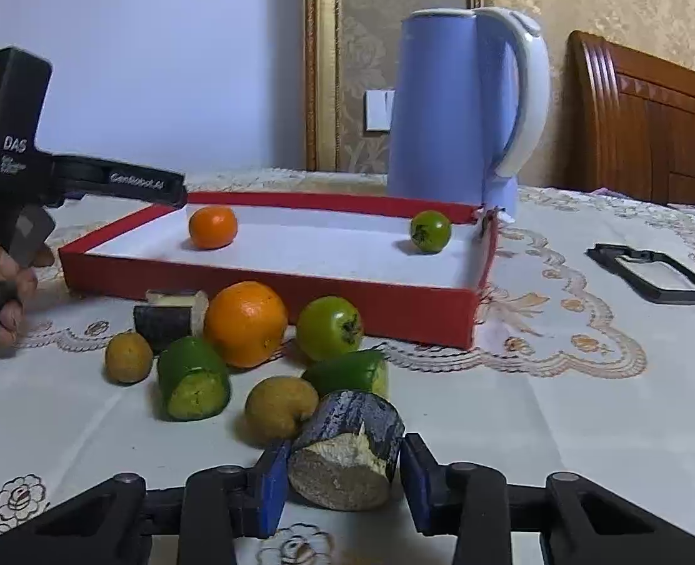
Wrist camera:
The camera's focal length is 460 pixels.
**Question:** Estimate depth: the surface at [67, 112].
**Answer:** 0.981 meters

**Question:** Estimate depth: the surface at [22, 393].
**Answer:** 0.208 meters

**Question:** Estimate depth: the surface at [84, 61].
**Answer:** 0.941 meters

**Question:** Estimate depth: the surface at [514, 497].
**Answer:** 0.087 meters

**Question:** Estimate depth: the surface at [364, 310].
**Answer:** 0.255 meters

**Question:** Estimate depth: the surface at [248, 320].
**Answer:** 0.222 meters

